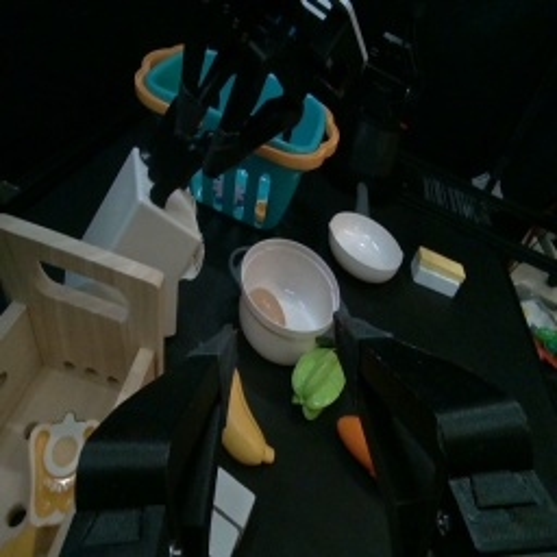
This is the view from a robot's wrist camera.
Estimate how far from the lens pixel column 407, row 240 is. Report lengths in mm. Close to 595 mm.
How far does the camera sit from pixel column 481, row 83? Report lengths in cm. Approximately 75.6 cm.
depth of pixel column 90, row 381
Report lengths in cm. Roughly 29.8 cm from the viewpoint.
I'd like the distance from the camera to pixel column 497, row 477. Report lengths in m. Around 0.071 m.
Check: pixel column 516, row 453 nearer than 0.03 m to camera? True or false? False.
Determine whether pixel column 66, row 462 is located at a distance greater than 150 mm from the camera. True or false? True.
